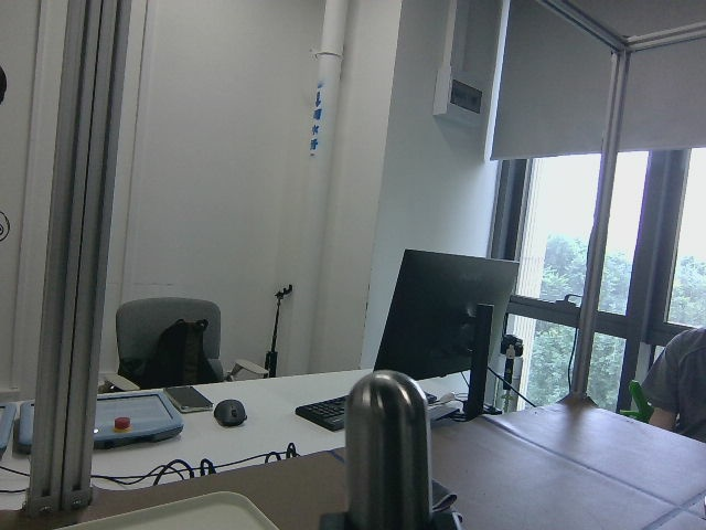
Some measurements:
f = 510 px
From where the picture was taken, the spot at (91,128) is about 0.57 metres away.
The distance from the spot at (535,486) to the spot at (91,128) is 0.81 metres.
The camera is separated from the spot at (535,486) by 0.82 metres.
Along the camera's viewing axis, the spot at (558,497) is 0.79 metres out.
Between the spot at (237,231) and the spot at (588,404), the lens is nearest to the spot at (588,404).
